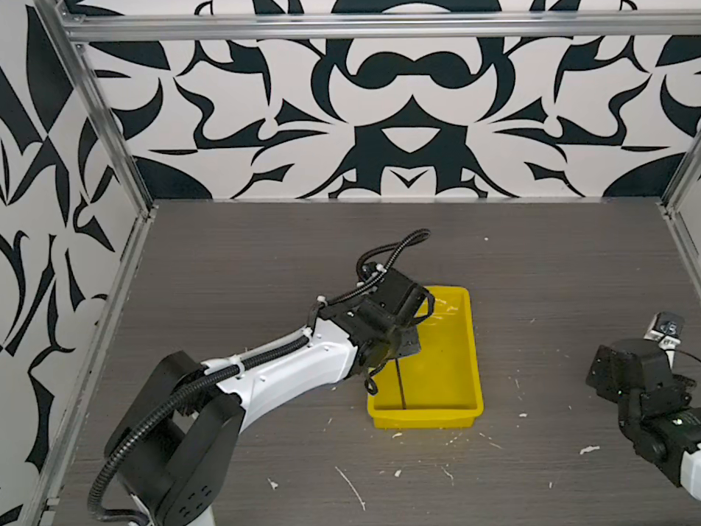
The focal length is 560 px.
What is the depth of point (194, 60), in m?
1.024
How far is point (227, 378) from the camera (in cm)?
49.9
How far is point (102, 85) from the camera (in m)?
1.055
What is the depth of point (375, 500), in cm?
83.8
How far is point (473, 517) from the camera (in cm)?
82.4
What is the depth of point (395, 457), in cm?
88.6
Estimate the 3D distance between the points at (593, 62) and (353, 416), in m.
0.770
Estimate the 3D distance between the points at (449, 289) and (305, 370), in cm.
47.0
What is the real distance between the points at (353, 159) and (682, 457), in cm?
82.9
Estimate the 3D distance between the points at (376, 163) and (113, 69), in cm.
53.3
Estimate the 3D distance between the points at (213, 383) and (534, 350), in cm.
66.7
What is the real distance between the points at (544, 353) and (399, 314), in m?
0.402
